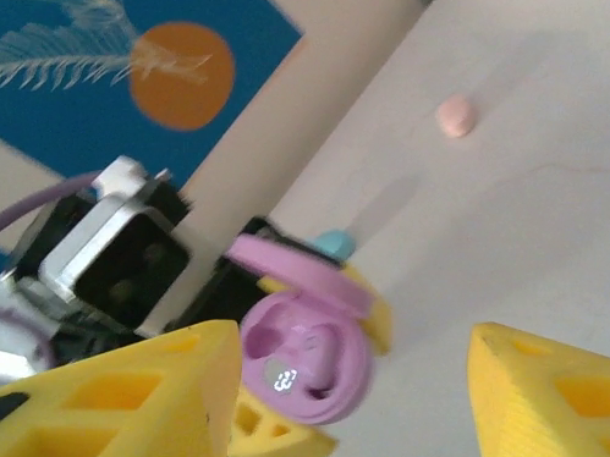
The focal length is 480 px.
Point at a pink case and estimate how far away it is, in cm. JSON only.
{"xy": [307, 356], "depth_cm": 17.2}
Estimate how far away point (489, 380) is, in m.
0.08
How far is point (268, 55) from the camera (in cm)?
79.6
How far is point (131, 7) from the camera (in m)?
0.68
